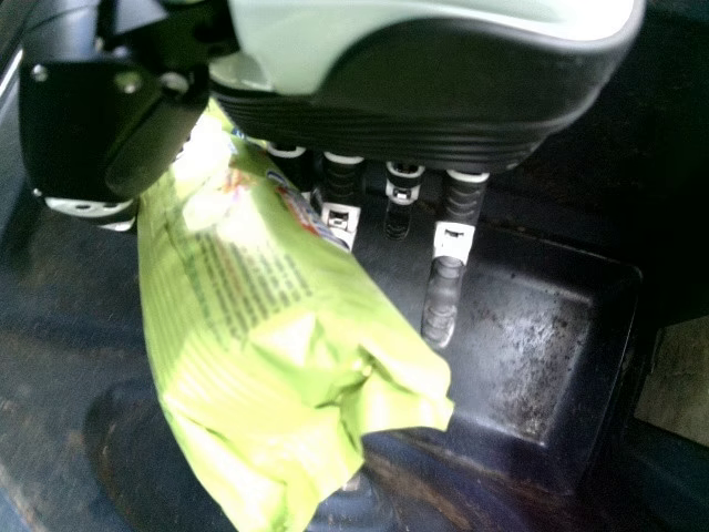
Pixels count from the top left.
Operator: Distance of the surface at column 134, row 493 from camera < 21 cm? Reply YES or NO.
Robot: YES.
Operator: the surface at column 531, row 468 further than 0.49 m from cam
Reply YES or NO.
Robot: NO.
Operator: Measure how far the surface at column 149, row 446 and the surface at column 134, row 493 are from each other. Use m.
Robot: Looks like 0.039 m.
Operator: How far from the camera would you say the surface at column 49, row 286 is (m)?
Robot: I'd say 0.181 m.
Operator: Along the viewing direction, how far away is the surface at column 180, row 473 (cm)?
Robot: 13.5 cm or so.
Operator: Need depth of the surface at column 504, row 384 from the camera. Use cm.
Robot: About 30.6 cm from the camera.
